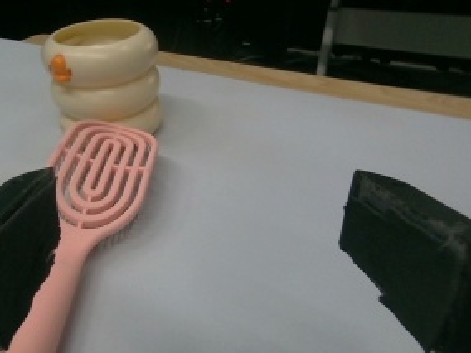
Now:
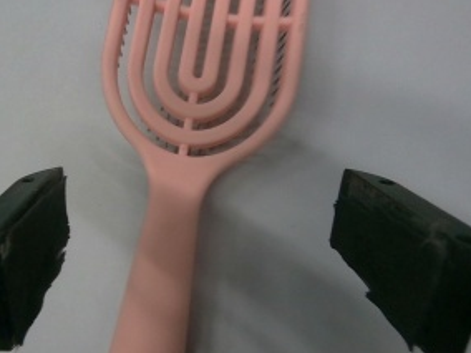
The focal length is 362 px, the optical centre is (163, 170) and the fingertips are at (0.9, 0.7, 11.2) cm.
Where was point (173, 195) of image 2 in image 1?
[69, 248]
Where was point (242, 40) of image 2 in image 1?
[119, 175]
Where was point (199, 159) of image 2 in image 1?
[88, 230]
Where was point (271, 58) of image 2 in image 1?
[132, 183]
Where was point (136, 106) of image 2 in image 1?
[56, 200]
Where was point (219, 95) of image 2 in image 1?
[103, 198]
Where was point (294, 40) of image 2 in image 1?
[145, 176]
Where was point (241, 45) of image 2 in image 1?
[118, 177]
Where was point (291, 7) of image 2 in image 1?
[145, 163]
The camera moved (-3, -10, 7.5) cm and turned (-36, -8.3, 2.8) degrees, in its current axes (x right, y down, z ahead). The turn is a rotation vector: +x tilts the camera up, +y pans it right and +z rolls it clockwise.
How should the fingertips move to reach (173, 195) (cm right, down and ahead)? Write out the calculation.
In image 1: (69, 248)
Lens distortion: small
Without the rotation = (69, 248) rotated by (36, 8.3, -2.8) degrees = (119, 14)
Shift in y = 14 - 195 = -181 px
Pixels from centre = 14 - 170 = -156 px
Depth = (focal length * move down - pixels from centre * move ahead) / shift = (362 * (-10) - (-156) * 7.5) / (-181) = (-3620 - (-1170)) / (-181) = -2450 / (-181) = 13.5 cm
Right of the camera = (x - centre x) * depth / focal length = (173 - 163) * 13.5 / 362 = 0.4 cm
Down from the camera = (y - centre y) * depth / focal length = (195 - 170) * 13.5 / 362 = 0.9 cm
From the fingertips = (right, down, depth) - fingertips = (0.4, 0.9, 13.5) - (0.9, 0.7, 11.2) = (-0.5, 0.2, 2.3) cm
Between the fingers? no
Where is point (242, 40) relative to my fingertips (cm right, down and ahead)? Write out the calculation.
In image 1: (119, 175)
Lens distortion: small
Without the rotation = (119, 175) rotated by (36, 8.3, -2.8) degrees = (164, -83)
Shift in y = -83 - 40 = -123 px
Pixels from centre = -83 - 170 = -253 px
Depth = (focal length * move down - pixels from centre * move ahead) / shift = (362 * (-10) - (-253) * 7.5) / (-123) = (-3620 - (-1897.5)) / (-123) = -1722.5 / (-123) = 14.0 cm
Right of the camera = (x - centre x) * depth / focal length = (242 - 163) * 14.0 / 362 = 3.1 cm
Down from the camera = (y - centre y) * depth / focal length = (40 - 170) * 14.0 / 362 = -5.0 cm
From the fingertips = (right, down, depth) - fingertips = (3.1, -5.0, 14.0) - (0.9, 0.7, 11.2) = (2.2, -5.7, 2.8) cm
Between the fingers? no
